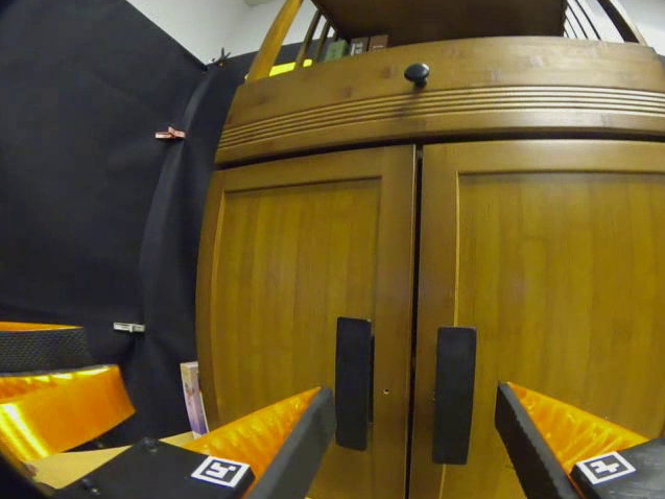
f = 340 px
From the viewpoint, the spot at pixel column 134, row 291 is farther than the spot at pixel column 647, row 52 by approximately 72.5 cm.
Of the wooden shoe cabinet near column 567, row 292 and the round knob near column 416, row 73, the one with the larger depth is the round knob.
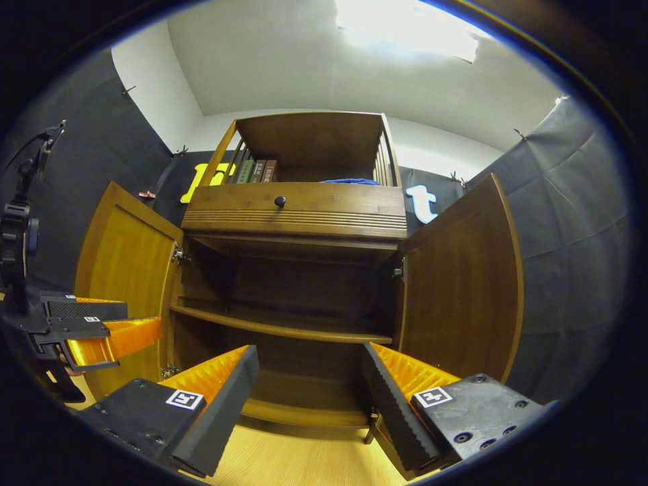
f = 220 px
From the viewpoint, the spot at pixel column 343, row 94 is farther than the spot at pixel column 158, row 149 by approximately 82.5 cm.
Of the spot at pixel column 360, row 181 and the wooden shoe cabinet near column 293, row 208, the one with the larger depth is the spot at pixel column 360, row 181.
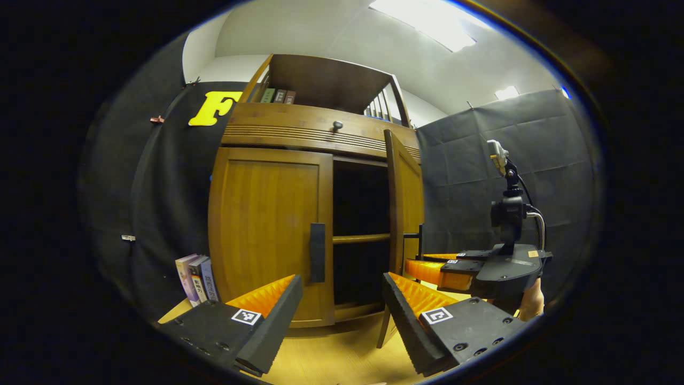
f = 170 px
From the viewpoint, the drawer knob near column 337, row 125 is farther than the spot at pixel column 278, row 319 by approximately 32.8 cm.
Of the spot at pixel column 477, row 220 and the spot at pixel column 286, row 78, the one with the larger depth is the spot at pixel column 477, row 220.
